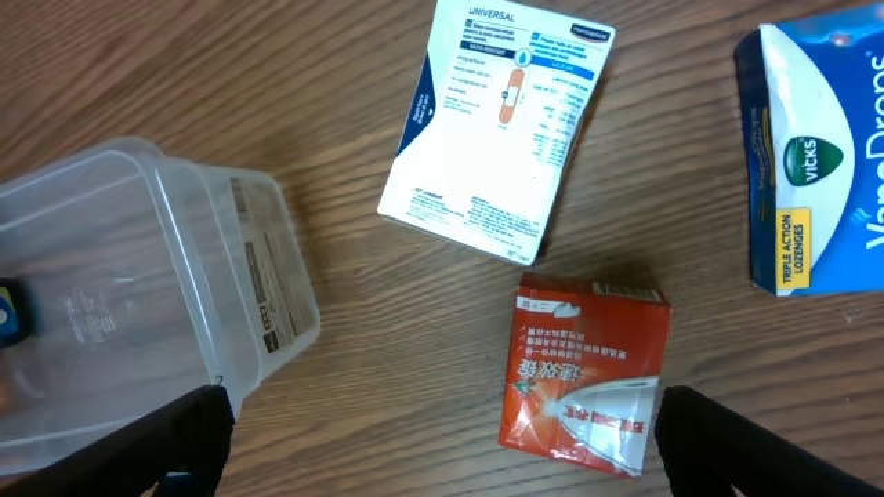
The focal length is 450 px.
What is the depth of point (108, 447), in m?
0.066
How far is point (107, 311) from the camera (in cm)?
33.4
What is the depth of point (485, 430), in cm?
26.6
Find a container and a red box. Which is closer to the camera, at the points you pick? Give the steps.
Container: pixel (152, 253), depth ≈ 31.5 cm
Red box: pixel (590, 326), depth ≈ 21.2 cm
Compare the depths: 21.2 < 31.5
Closer to the camera: red box
